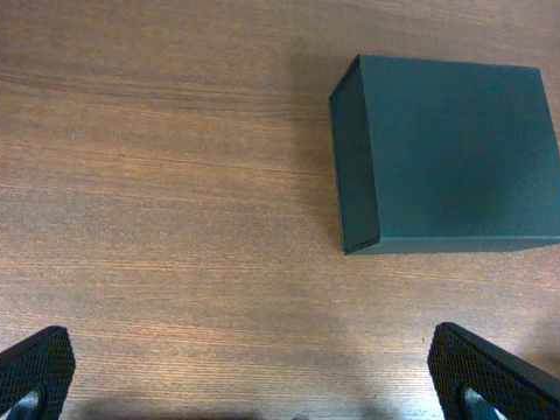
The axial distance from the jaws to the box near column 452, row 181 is twenty-five centimetres.
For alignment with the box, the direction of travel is right.
